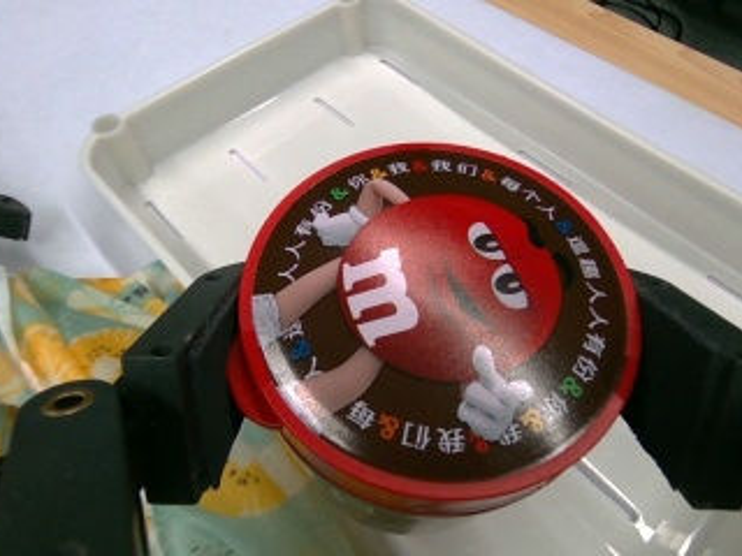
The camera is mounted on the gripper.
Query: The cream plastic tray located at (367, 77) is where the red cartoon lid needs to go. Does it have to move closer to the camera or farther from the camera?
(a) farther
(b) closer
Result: a
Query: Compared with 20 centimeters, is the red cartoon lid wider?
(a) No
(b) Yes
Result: a
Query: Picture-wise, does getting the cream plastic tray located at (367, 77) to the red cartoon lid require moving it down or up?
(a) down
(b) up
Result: a
